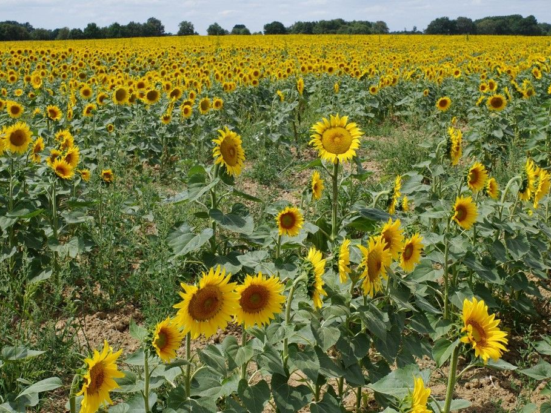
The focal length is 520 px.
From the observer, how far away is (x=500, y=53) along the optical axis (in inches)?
737

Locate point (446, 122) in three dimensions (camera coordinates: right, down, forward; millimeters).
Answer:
(2460, -1208, 7443)

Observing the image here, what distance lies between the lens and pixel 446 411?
2.01m

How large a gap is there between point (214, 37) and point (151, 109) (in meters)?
28.5

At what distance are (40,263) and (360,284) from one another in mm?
2387

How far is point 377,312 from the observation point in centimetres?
236

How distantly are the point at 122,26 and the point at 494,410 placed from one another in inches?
1967

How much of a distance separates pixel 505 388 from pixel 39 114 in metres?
6.59

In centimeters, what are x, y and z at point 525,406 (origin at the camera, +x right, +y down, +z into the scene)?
(126, 101, 260)

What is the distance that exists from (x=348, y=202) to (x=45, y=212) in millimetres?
2483

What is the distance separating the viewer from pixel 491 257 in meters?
3.31

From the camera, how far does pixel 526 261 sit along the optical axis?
3379 millimetres

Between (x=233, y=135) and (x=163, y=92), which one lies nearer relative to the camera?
(x=233, y=135)

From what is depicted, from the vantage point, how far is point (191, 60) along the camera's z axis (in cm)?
1516

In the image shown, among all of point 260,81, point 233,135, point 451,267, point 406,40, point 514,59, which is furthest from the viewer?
point 406,40

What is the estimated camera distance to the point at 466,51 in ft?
74.8

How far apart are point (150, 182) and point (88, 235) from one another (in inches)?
55.5

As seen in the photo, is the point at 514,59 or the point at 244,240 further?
the point at 514,59

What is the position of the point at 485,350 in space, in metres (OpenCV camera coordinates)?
(0.74, 0.51, 1.81)

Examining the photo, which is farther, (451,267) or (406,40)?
(406,40)

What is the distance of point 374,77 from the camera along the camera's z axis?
38.6ft

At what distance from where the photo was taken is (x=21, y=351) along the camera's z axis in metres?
2.29

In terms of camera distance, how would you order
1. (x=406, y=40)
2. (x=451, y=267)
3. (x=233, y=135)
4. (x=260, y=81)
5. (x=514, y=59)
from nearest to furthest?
(x=233, y=135) → (x=451, y=267) → (x=260, y=81) → (x=514, y=59) → (x=406, y=40)
